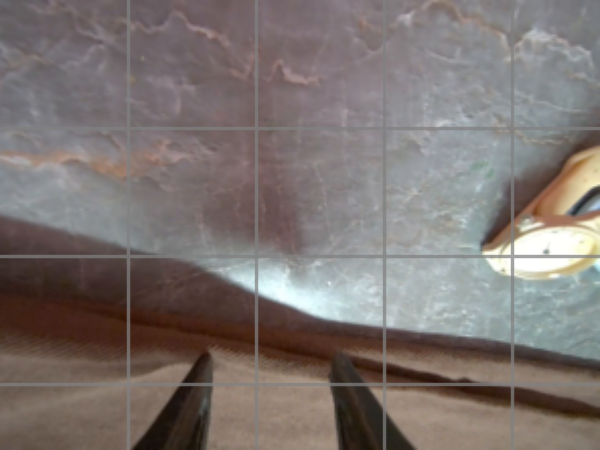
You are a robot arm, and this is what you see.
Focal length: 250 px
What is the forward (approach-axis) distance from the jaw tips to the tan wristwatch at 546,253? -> ~27 mm.
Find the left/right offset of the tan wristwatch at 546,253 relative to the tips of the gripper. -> 116 mm to the right.
